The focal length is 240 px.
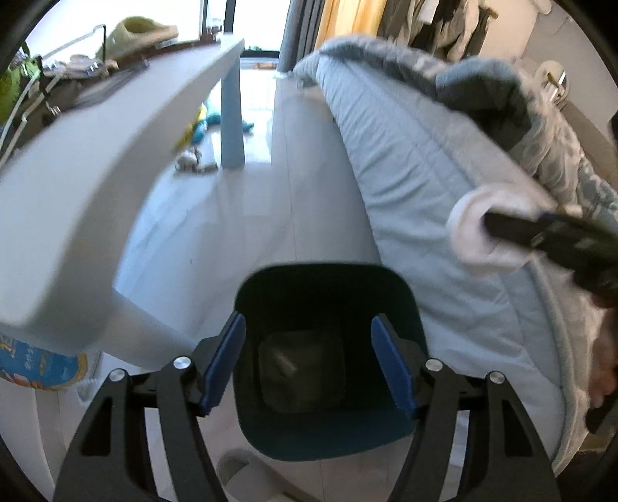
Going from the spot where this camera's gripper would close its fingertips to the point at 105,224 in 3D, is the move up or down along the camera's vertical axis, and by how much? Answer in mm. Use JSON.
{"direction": "up", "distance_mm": 51}

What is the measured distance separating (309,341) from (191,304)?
0.285 metres

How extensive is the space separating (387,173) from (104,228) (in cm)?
42.3

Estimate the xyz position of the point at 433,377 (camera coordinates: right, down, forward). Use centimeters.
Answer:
(4.2, 4.1, 6.4)

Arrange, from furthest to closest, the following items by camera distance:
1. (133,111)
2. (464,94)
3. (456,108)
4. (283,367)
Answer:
(283,367) > (456,108) > (464,94) > (133,111)

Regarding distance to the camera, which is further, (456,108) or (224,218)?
(224,218)

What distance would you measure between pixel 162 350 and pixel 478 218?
27.5 centimetres

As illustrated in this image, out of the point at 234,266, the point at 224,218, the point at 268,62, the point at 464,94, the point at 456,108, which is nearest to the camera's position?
the point at 464,94

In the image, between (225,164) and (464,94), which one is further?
(225,164)

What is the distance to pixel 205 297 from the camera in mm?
515

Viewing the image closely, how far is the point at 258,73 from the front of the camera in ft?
4.466

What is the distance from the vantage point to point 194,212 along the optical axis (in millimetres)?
633

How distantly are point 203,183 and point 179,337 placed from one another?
59.8 cm

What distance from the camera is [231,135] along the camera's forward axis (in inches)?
25.97

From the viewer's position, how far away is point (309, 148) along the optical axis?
87.6 centimetres

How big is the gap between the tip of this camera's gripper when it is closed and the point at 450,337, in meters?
0.209

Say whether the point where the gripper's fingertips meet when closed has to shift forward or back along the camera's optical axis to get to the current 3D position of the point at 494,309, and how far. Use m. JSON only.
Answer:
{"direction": "forward", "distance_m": 0.058}

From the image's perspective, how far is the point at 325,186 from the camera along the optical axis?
77.0cm

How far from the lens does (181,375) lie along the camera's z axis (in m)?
0.064

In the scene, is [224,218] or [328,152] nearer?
[224,218]

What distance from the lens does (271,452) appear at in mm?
166

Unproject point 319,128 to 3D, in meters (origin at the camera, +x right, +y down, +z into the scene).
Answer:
(0.055, -0.584, 0.978)

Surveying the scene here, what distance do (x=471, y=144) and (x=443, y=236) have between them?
5.71 inches

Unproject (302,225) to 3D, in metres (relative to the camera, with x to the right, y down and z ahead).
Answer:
(-0.013, -0.087, 0.668)

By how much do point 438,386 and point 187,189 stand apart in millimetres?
790

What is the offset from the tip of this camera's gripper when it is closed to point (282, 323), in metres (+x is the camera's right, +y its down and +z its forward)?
(-0.050, 0.102, 0.341)

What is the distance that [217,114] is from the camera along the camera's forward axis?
0.879m
